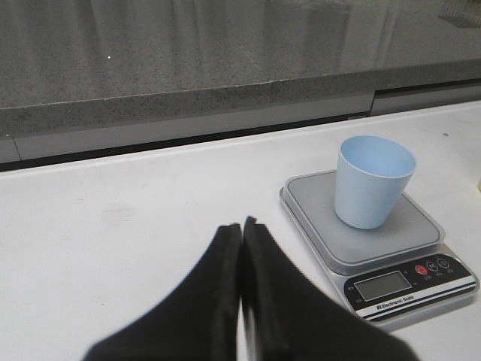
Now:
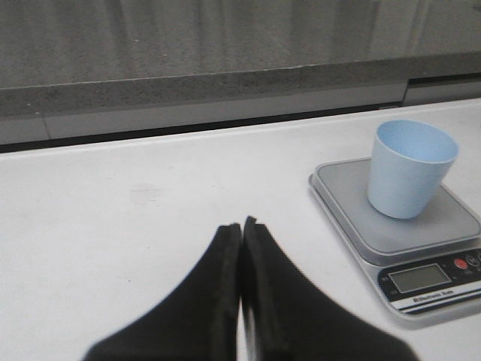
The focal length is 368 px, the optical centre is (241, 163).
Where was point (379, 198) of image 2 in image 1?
[345, 210]
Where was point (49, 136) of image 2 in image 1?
[19, 157]
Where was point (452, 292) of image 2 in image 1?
[413, 298]
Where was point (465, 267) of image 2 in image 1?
[425, 272]
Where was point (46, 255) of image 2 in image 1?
[19, 278]
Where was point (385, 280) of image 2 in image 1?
[351, 289]
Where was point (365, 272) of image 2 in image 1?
[332, 282]
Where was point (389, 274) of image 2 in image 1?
[354, 284]
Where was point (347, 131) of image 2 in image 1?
[318, 142]
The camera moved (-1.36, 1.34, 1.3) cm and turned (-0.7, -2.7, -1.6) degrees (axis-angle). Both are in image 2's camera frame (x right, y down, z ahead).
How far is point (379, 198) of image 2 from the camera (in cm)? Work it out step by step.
Same point in image 1: (345, 210)
Lens distortion: small
Corrected for the turn = (345, 210) rotated by (0.7, 2.7, 1.6) degrees = (362, 209)
Shift in x = 362 − 379 = -17 px
Pixels from centre = 362 − 241 = 121 px
Depth = (focal length × move right − pixels from centre × move ahead) / shift = (368 × (-1.36) − 121 × 1.3) / (-17) = (-500.48 − 157.3) / (-17) = -657.78 / (-17) = 38.7 cm
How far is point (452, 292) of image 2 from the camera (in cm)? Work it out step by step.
Same point in image 1: (413, 298)
Lens distortion: small
Corrected for the turn = (413, 298) rotated by (0.7, 2.7, 1.6) degrees = (430, 301)
Shift in x = 430 − 452 = -22 px
Pixels from centre = 430 − 241 = 189 px
Depth = (focal length × move right − pixels from centre × move ahead) / shift = (368 × (-1.36) − 189 × 1.3) / (-22) = (-500.48 − 245.7) / (-22) = -746.18 / (-22) = 33.9 cm
